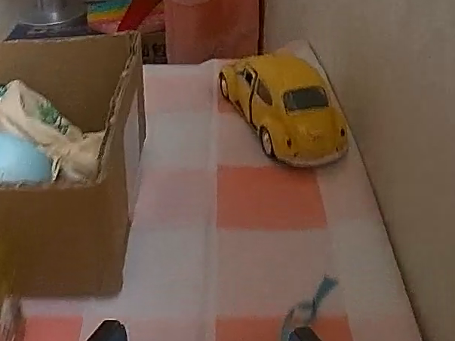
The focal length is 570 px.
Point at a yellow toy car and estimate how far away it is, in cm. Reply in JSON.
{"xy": [280, 92], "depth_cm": 31.2}
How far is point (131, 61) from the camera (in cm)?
27.1
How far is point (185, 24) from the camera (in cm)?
79.0
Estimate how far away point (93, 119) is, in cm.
32.3
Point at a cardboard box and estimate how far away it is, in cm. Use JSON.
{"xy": [62, 231], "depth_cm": 21.1}
